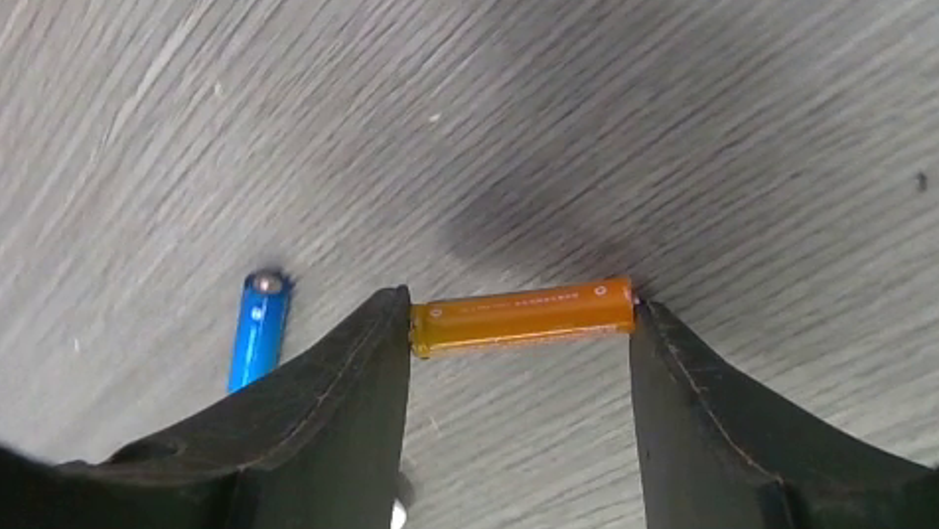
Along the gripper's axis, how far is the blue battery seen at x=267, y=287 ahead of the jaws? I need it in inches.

0.7 inches.

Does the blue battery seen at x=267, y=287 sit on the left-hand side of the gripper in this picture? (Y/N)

Y.

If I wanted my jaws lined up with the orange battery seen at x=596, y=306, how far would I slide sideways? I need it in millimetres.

Right: 14 millimetres.

